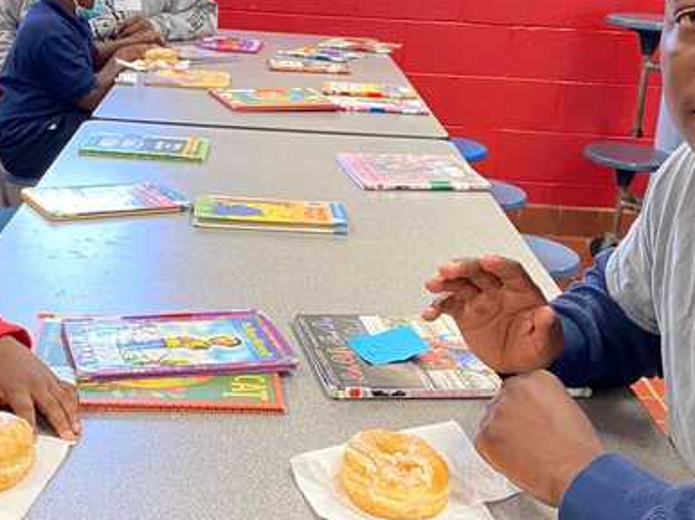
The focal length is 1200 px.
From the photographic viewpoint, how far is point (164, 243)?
6.75 ft

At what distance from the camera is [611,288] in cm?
167

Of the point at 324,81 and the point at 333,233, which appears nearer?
the point at 333,233

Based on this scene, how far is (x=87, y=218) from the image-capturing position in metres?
2.16

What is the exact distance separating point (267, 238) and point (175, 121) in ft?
3.58

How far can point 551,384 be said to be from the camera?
1344mm

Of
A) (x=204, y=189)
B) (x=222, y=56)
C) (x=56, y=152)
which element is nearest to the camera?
(x=204, y=189)

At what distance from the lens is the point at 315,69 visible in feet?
13.7

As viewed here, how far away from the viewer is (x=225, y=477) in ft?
4.15

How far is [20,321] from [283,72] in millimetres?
2554

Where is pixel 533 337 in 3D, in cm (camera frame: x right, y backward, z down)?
(24, -160, 10)

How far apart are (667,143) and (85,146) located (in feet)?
8.60

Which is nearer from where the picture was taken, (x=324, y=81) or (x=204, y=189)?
(x=204, y=189)

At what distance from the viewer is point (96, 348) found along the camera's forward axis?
1542 mm

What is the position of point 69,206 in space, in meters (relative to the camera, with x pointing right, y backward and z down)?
(-0.51, -2.19, -0.10)

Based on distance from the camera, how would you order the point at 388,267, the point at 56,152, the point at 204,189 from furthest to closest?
the point at 56,152 → the point at 204,189 → the point at 388,267

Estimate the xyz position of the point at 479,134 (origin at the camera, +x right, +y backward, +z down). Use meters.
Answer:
(0.61, -5.66, -0.59)

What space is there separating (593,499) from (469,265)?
1.82 ft

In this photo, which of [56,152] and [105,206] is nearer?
[105,206]

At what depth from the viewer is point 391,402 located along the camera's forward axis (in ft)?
4.93

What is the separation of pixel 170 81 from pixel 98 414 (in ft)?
8.10

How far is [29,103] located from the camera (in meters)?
3.61

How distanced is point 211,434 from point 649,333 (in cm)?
62
